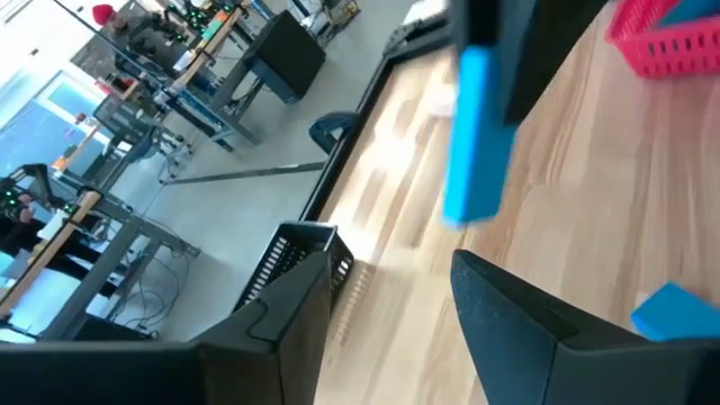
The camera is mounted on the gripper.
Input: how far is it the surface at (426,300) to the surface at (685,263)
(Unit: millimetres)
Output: approx. 181 mm
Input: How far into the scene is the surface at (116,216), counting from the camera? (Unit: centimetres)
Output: approx. 304.9 cm
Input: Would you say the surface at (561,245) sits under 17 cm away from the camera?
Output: no
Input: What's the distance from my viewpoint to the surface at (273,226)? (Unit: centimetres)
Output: approx. 251.7 cm
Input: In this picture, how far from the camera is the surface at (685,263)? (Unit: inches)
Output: approx. 8.7 in
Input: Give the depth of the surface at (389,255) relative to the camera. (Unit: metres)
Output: approx. 0.384 m
